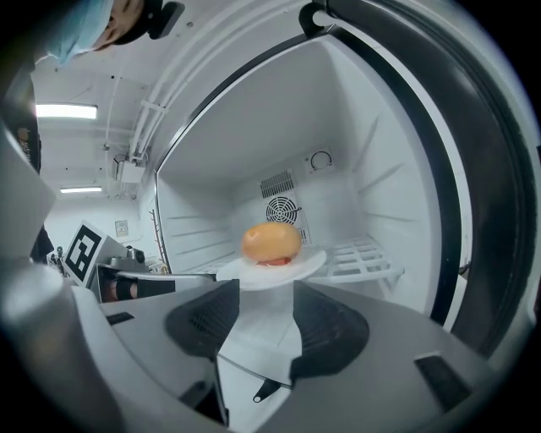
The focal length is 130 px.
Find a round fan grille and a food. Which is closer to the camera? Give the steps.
Round fan grille: at (282, 210), depth ≈ 30.7 cm
Food: at (275, 249), depth ≈ 15.2 cm
Compare the depths: 15.2 < 30.7
Answer: food
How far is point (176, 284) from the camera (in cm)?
14.1
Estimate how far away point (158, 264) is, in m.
1.82
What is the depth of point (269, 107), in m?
0.15
